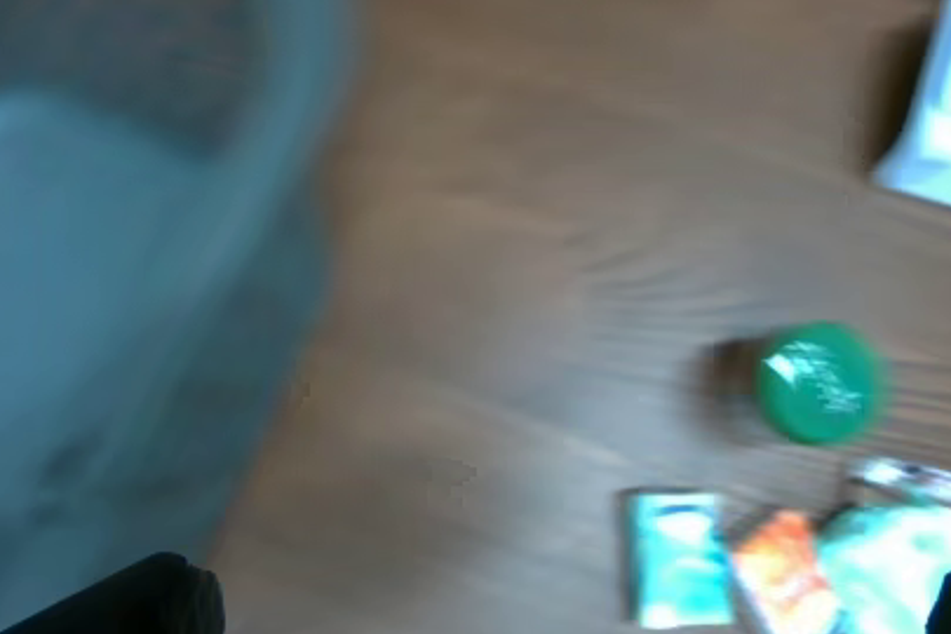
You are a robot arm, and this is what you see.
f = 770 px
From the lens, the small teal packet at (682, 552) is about 43 centimeters away.
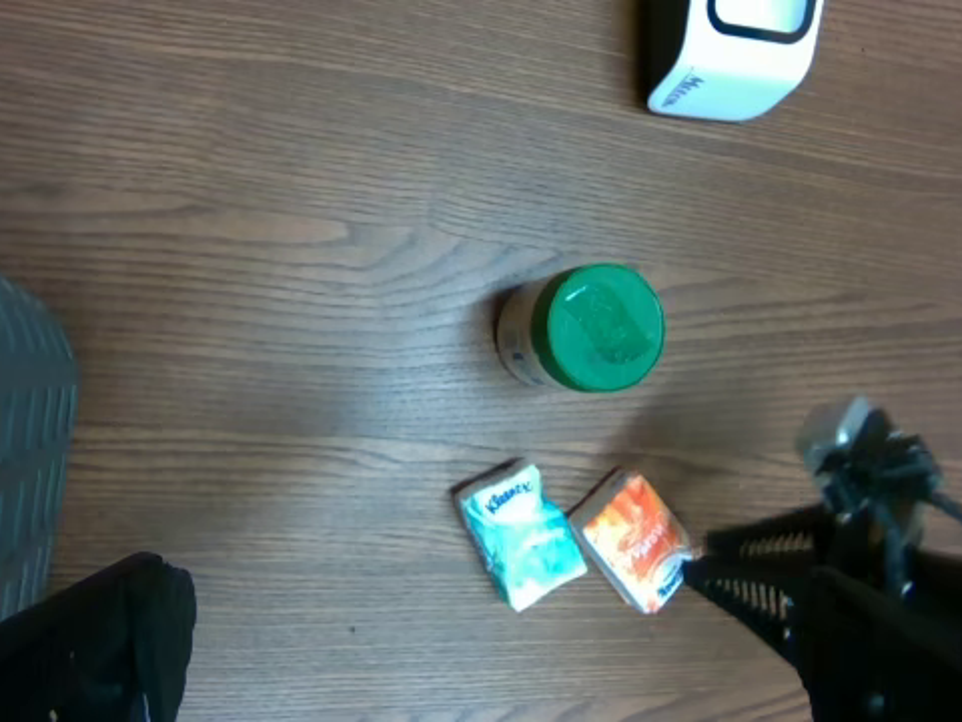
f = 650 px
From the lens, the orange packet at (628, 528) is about 39 centimeters away.
